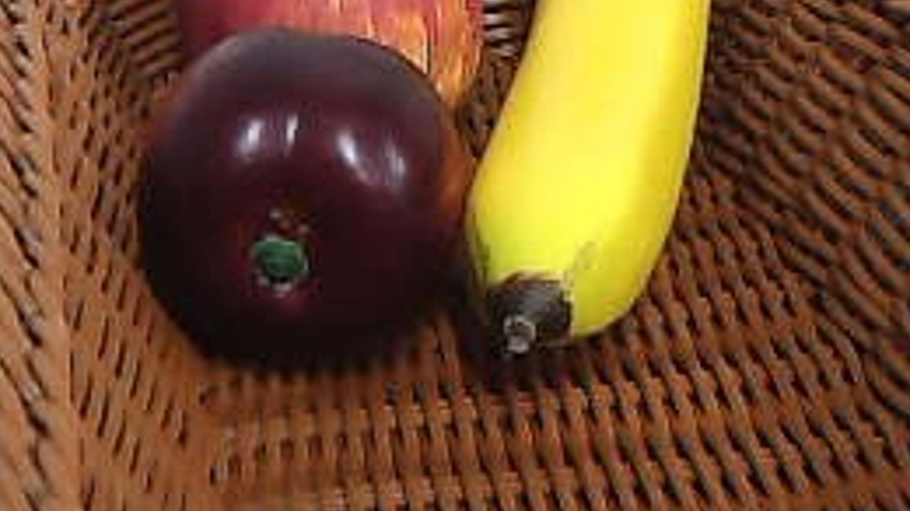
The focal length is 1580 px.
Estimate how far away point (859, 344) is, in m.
0.310
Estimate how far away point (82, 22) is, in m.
0.377
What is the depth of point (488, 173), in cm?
30.5
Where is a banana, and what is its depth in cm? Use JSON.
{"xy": [572, 201], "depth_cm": 29.2}
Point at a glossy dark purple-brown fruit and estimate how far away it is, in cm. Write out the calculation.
Position in the image: (306, 152)
Edge pixels: (285, 360), (319, 33)
Size in pixels = √((319 − 285)² + (360 − 33)²) = 329 px
Actual size ≈ 6.3 cm
Distance from the camera = focal length × actual size / size in pixels = 1580 × 6.3 / 329 = 30.3 cm
